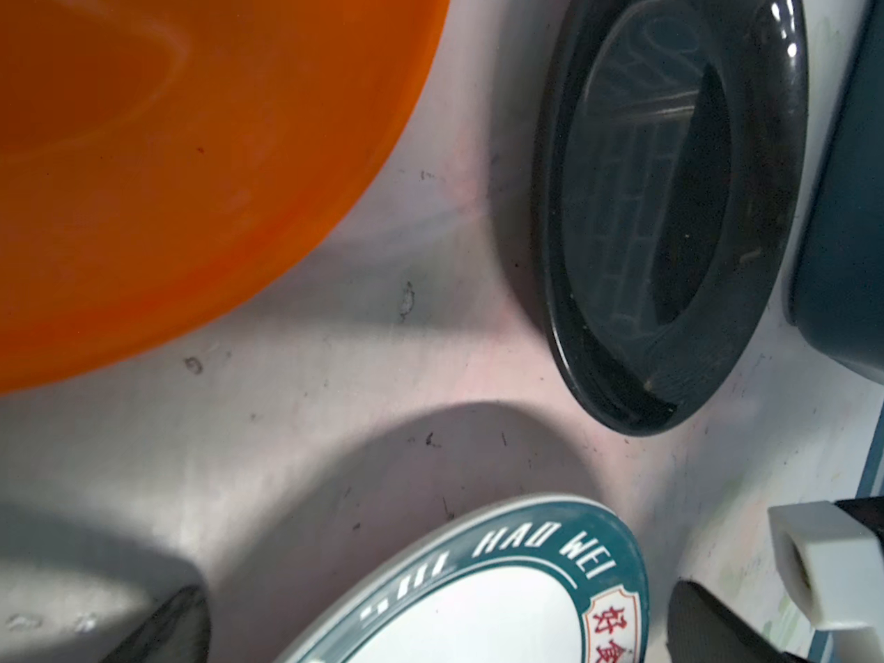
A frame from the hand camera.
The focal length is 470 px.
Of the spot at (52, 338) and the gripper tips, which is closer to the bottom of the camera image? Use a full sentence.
The gripper tips are nearer the bottom of the camera image than the spot at (52, 338).
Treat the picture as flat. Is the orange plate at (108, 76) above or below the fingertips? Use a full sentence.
In the picture, the orange plate at (108, 76) is above the fingertips.
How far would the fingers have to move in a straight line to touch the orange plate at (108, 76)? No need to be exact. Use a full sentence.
Distance from the claw tips to the orange plate is estimated at 0.10 metres.
